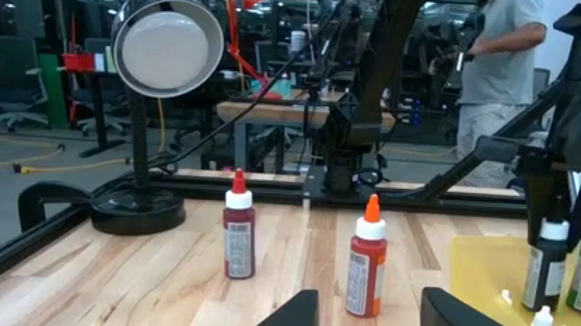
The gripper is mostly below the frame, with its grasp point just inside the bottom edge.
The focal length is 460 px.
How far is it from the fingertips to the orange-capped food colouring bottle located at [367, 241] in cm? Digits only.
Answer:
31.4
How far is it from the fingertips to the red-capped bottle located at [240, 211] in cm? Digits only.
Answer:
38.9
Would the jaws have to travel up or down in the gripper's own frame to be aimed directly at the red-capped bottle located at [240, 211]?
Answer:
down
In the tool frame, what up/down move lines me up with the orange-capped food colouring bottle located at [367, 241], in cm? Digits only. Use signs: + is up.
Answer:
-9.7
